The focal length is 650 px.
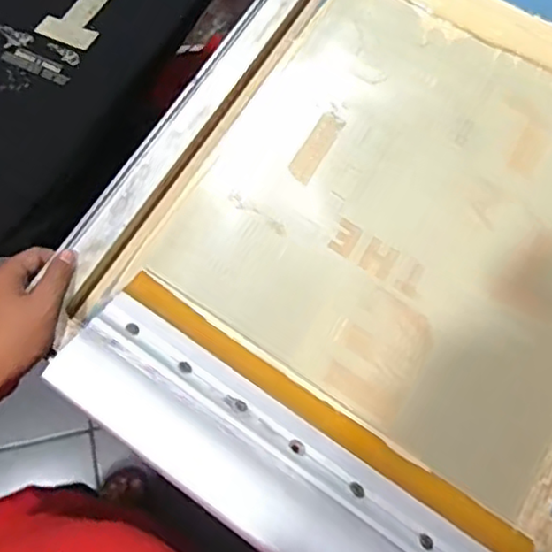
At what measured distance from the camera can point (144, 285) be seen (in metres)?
0.537

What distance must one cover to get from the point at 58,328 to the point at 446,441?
31.1cm

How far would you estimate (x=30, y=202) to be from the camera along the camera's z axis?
0.559m

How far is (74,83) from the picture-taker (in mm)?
586

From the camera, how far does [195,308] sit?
0.551 m

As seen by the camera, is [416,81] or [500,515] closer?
[500,515]

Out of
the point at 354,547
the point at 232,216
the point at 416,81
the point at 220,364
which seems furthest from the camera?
the point at 416,81

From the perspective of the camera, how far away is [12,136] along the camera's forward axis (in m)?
0.572

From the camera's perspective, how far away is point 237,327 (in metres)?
0.556

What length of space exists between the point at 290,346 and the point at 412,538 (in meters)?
0.156

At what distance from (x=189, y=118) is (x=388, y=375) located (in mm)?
270

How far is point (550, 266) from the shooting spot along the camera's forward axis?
599 millimetres

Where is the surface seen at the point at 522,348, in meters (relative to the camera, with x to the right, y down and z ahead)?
(0.196, 0.054, 0.577)

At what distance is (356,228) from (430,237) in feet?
0.209

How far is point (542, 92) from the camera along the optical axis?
0.650 metres

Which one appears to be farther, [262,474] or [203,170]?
[203,170]

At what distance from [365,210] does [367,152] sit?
0.057 metres

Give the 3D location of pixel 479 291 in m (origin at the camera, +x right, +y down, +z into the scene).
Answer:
(0.166, 0.009, 0.582)

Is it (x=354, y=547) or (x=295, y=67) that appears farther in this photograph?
(x=295, y=67)

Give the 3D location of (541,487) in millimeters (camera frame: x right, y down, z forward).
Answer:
(194, 153, 553)

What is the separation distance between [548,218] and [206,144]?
0.306 meters

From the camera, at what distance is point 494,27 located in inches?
25.71

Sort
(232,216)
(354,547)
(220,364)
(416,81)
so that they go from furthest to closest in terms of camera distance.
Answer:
(416,81) → (232,216) → (220,364) → (354,547)
